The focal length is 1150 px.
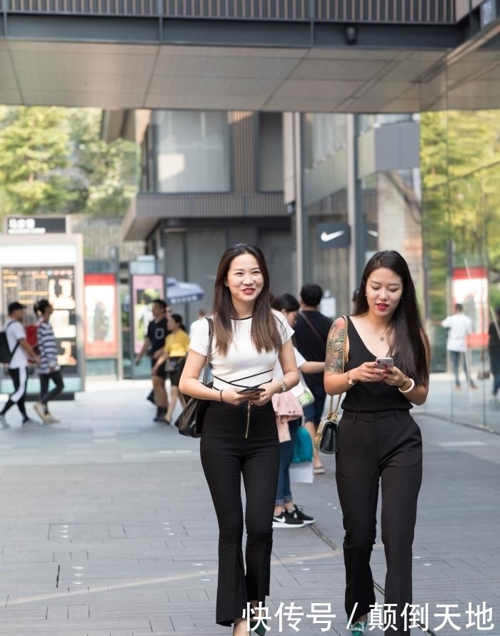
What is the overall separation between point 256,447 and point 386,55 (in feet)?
31.5

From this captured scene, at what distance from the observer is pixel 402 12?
1325 centimetres

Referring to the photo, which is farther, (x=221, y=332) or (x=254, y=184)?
(x=254, y=184)

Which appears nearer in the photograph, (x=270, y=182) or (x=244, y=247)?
(x=244, y=247)

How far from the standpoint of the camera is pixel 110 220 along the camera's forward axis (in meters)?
61.1

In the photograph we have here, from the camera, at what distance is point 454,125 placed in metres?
15.3

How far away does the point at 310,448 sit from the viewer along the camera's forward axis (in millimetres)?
8281

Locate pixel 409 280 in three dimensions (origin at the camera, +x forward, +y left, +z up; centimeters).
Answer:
(502, -70, 17)

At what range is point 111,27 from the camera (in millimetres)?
12656

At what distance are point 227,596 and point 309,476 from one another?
10.9ft

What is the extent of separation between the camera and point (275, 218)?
120 ft

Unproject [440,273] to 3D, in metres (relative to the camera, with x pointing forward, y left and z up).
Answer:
(16.22, -2.69, 0.64)

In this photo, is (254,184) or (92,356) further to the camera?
(254,184)

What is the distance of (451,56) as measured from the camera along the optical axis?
1409 cm

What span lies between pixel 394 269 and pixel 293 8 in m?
8.70

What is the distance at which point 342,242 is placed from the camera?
24.2 meters

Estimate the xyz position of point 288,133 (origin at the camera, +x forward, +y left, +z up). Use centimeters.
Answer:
(3262, -111, 527)

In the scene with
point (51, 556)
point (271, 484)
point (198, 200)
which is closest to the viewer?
point (271, 484)

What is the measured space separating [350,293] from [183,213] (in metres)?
10.5

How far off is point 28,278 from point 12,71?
8.13 metres

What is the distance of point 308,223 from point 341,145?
16.2ft

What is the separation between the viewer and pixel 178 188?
3519cm

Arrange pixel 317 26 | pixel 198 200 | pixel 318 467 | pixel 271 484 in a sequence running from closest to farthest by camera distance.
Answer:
1. pixel 271 484
2. pixel 318 467
3. pixel 317 26
4. pixel 198 200
